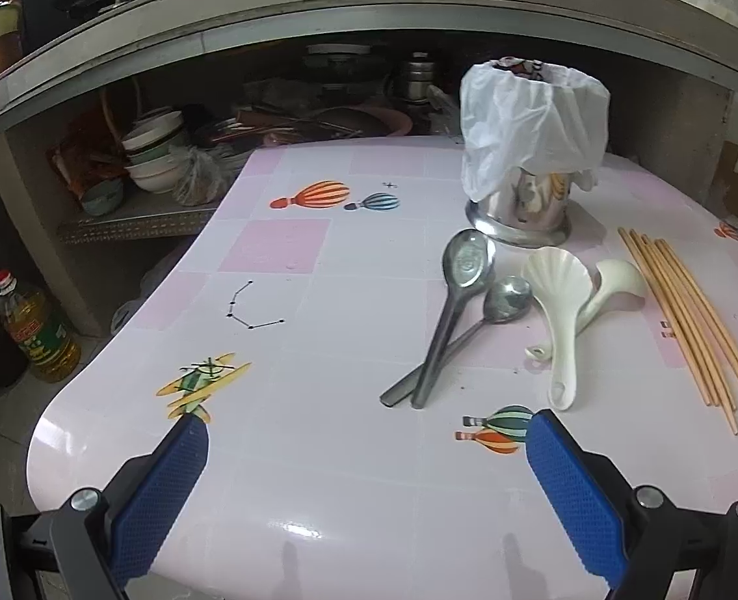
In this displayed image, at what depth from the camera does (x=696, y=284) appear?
12.58 inches

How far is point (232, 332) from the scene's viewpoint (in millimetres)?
302

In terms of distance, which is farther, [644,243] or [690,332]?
[644,243]

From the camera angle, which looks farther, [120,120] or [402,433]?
[120,120]

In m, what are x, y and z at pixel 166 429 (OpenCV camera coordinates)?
(-0.126, 0.080, 0.216)

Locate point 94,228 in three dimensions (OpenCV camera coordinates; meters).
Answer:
(-0.632, -0.167, 0.754)

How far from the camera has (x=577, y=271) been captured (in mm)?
330

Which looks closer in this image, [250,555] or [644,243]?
[250,555]

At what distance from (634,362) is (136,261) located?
1257 mm

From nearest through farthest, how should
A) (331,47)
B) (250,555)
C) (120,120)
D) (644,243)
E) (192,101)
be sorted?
(250,555), (644,243), (331,47), (120,120), (192,101)

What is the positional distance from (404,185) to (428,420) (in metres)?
0.32

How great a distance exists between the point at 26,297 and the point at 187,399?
0.94m

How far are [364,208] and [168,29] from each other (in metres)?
0.39

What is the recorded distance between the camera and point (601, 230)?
39.4 cm

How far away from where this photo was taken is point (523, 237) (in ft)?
1.23

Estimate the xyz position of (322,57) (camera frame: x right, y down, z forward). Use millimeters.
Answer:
(-104, -551, 785)

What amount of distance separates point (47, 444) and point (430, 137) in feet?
1.98

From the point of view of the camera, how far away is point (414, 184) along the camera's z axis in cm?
47.8

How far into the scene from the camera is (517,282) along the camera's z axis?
320 millimetres

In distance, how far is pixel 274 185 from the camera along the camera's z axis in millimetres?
492

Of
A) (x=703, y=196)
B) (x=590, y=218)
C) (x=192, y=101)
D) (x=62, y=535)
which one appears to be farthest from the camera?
(x=192, y=101)

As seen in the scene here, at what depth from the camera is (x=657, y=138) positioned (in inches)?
21.11

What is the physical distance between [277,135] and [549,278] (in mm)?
473
